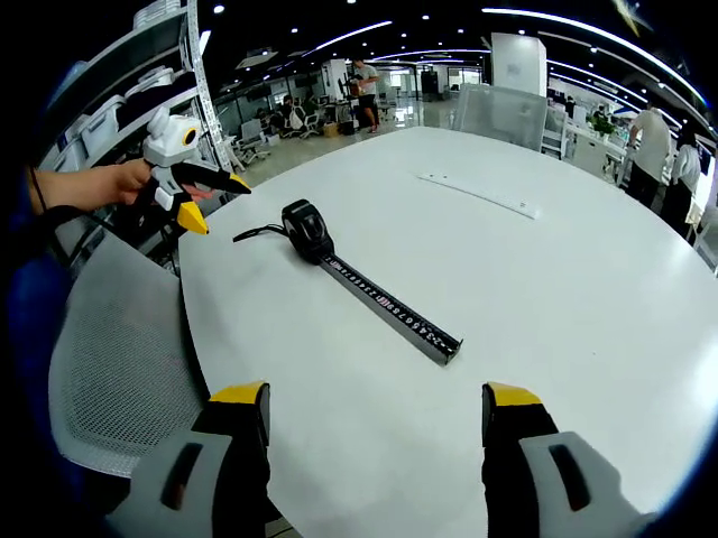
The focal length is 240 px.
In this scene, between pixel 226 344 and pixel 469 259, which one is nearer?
pixel 226 344

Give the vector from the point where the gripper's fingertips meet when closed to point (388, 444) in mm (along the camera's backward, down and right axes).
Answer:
(-51, 93, 15)

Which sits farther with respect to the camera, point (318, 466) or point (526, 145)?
point (526, 145)

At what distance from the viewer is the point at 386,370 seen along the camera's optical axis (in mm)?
230

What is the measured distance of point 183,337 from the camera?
30.0 centimetres

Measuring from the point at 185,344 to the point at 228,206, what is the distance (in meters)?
0.470

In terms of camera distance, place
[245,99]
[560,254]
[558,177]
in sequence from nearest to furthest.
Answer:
1. [560,254]
2. [558,177]
3. [245,99]

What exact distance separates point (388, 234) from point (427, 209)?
0.108 m

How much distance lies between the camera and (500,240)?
0.344 m

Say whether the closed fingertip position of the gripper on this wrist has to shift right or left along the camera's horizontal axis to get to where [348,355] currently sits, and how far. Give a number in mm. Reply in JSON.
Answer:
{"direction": "left", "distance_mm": 25}

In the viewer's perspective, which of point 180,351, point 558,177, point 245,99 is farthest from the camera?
point 245,99

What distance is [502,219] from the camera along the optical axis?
385 mm

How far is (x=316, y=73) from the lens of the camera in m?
4.632

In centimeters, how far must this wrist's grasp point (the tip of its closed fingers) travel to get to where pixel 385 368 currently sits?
11.4

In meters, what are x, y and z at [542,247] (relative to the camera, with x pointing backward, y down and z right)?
(-0.321, -0.046, 0.293)

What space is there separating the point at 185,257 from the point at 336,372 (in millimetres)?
492

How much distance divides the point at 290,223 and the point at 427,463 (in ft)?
1.135

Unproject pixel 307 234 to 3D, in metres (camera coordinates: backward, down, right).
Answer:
(-0.328, -0.056, -0.085)

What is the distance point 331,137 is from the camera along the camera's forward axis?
4229mm

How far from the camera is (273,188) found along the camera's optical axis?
2.076 ft

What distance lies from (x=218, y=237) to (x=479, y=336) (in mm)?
570

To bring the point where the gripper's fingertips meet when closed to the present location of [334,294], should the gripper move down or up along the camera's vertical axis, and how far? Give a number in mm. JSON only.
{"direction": "up", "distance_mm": 36}

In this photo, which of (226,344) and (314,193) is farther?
(314,193)

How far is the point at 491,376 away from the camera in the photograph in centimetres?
20.5

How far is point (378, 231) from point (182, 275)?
1.424ft

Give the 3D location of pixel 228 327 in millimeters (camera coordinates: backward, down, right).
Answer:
(-293, 76, -199)

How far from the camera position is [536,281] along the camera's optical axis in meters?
0.275
